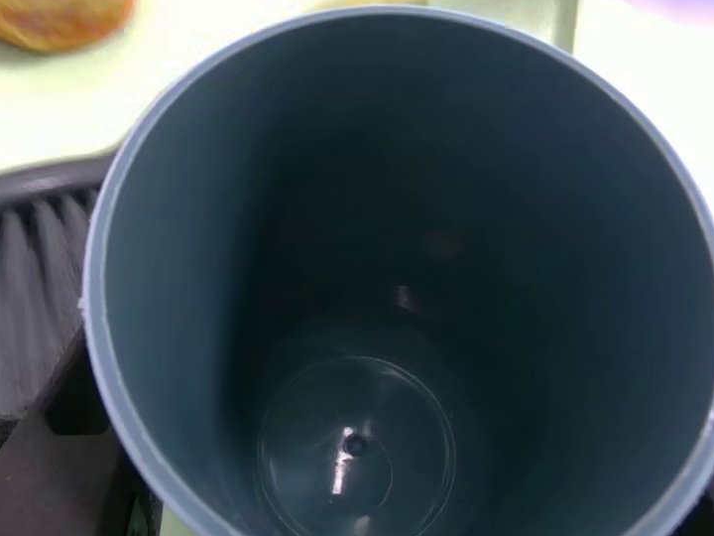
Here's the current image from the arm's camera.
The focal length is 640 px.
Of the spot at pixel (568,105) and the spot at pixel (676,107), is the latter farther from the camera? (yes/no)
yes
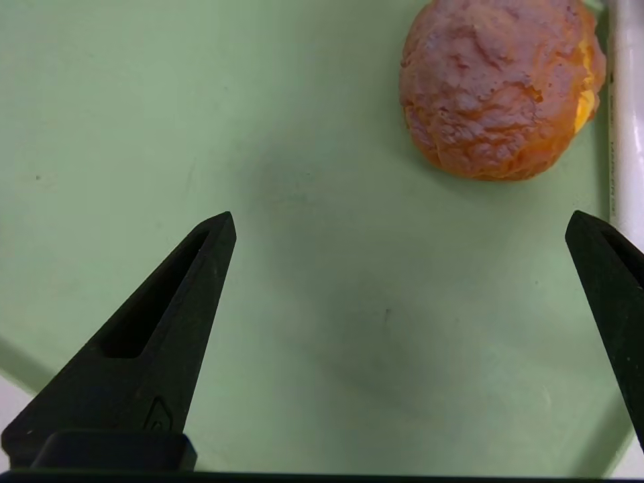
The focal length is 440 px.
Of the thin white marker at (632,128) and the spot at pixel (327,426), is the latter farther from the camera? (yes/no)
yes
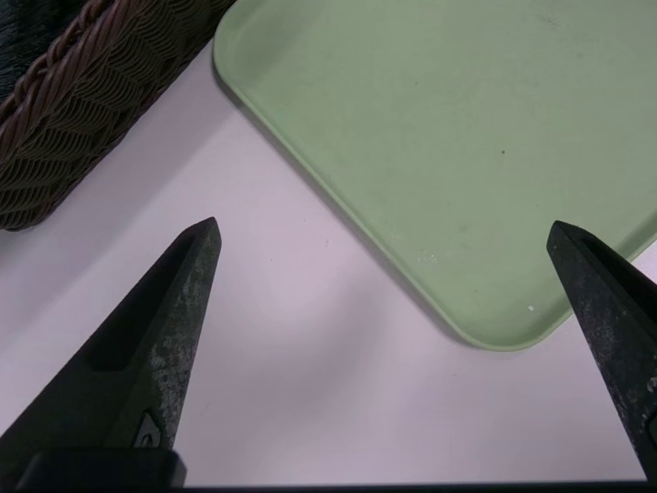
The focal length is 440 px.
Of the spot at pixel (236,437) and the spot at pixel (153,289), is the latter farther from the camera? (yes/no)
no
